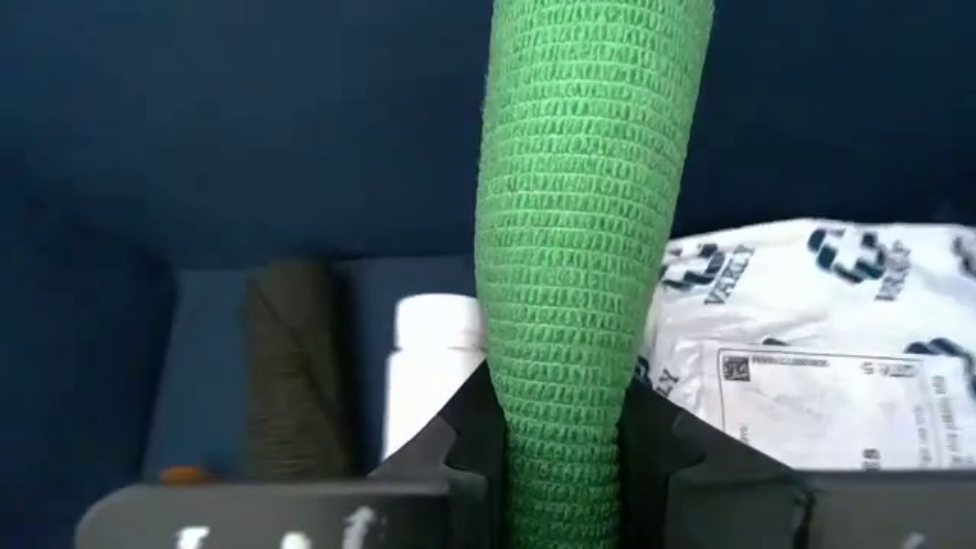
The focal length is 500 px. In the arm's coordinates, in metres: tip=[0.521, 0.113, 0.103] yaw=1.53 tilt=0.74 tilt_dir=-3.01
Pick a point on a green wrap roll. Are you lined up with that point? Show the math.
Green wrap roll: pixel (587, 261)
Spot straight below the gripper: (537, 365)
Error right in the picture ≈ 0.011 m
Error up in the picture ≈ 0.006 m
Picture right, in the arm's axes = (cos(yaw), sin(yaw)) = (cos(1.53), sin(1.53)) = (0.041, 0.999)
Picture up, in the arm's axes = (-sin(yaw), cos(yaw)) = (-0.999, 0.041)
Move = error right · picture right + error up · picture up = 0.011 · (0.041, 0.999) + 0.006 · (-0.999, 0.041) = (-0.006, 0.011) m
Target = tip + move = (0.521, 0.113) + (-0.006, 0.011) = (0.515, 0.124) m
Length of the move = √((-0.006)² + 0.011²) = 0.013 m
Lined up (within 0.02 m)? 0.013 < 0.02, so yes
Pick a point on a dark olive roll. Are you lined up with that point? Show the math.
Dark olive roll: pixel (290, 380)
Spot straight below the gripper: (537, 365)
Error right in the picture ≈ -0.096 m
Error up in the picture ≈ 0.010 m, after correcting for the viewing angle (in raw pixels, the point is below the landing spot)
Picture right, in the arm's axes = (cos(yaw), sin(yaw)) = (cos(1.53), sin(1.53)) = (0.041, 0.999)
Picture up, in the arm's axes = (-sin(yaw), cos(yaw)) = (-0.999, 0.041)
Move = error right · picture right + error up · picture up = -0.096 · (0.041, 0.999) + 0.010 · (-0.999, 0.041) = (-0.014, -0.095) m
Target = tip + move = (0.521, 0.113) + (-0.014, -0.095) = (0.507, 0.018) m
Length of the move = √((-0.014)² + (-0.095)²) = 0.096 m
Lined up (within 0.02 m)? 0.096 ≥ 0.02, so no
